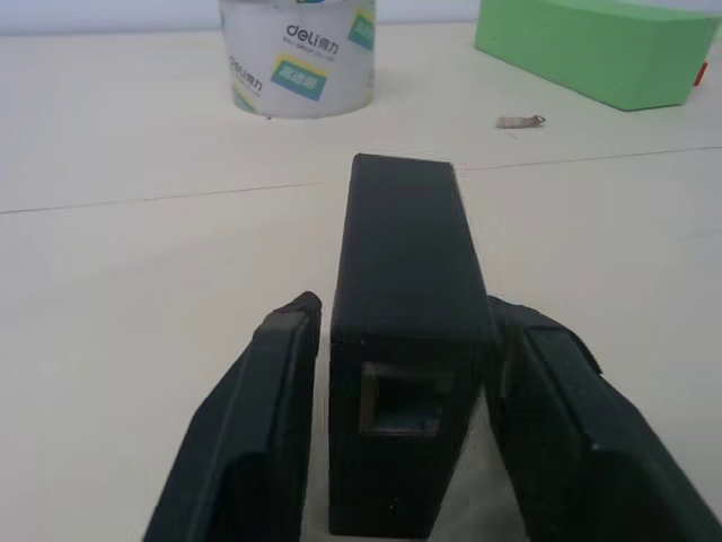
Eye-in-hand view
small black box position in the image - (406, 281)
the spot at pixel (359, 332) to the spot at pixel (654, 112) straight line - 0.311m
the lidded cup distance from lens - not found
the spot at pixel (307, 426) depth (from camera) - 0.086m
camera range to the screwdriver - not found
